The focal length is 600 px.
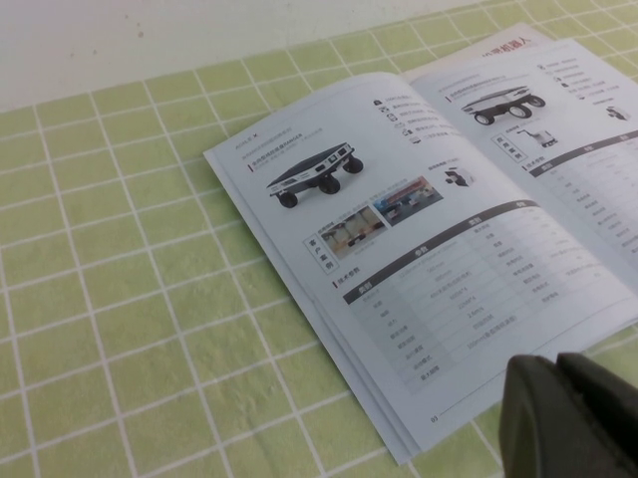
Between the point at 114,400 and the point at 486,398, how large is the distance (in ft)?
0.738

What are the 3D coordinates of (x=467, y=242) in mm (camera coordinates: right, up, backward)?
(104, 4, -415)

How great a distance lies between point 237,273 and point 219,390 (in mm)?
92

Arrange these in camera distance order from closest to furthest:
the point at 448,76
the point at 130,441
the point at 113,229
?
the point at 130,441, the point at 113,229, the point at 448,76

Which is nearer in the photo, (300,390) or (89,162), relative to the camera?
(300,390)

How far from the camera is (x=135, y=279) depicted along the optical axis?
423 millimetres

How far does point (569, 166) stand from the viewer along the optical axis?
20.35 inches

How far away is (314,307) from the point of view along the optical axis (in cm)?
41.5

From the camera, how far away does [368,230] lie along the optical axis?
434 millimetres

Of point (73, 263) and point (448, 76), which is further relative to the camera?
point (448, 76)

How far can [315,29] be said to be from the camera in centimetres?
61.9

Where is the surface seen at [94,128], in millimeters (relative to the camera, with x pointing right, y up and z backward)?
(-189, 102, -519)

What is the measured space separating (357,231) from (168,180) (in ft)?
0.534

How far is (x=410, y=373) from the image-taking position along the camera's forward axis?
382 mm

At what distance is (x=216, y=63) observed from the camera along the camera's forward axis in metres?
0.592

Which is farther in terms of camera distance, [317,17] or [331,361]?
[317,17]

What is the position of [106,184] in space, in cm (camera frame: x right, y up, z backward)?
(-16.5, 5.0, -47.9)

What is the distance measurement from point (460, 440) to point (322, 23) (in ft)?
1.429

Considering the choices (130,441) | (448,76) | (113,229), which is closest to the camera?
(130,441)

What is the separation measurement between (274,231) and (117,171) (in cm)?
14.4

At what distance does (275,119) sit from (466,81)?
20.6 centimetres

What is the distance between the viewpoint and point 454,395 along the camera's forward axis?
1.219 ft

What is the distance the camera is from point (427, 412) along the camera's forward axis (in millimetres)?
367
